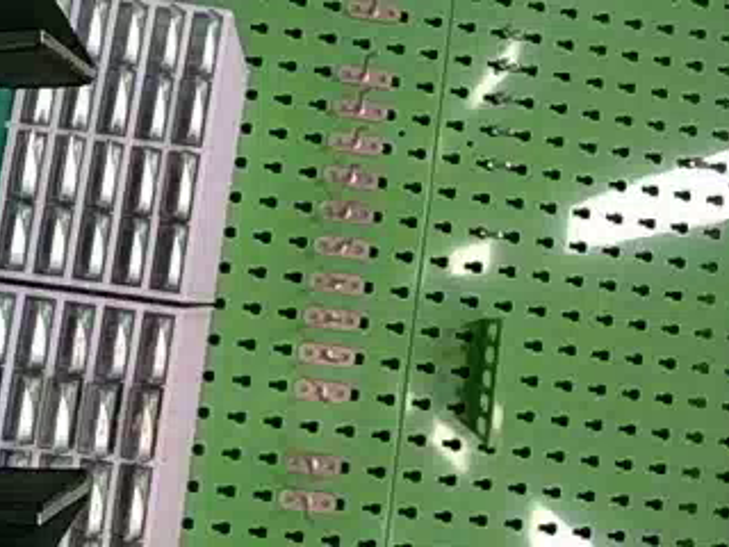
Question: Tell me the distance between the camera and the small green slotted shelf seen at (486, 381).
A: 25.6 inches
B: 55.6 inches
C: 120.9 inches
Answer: A

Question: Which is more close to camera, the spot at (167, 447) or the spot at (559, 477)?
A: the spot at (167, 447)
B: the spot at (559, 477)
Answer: A

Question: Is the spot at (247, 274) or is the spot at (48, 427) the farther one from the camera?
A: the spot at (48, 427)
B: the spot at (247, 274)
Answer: B

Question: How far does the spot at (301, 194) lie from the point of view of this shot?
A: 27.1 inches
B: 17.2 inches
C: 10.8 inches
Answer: A

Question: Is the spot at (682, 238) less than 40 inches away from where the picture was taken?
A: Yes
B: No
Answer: A

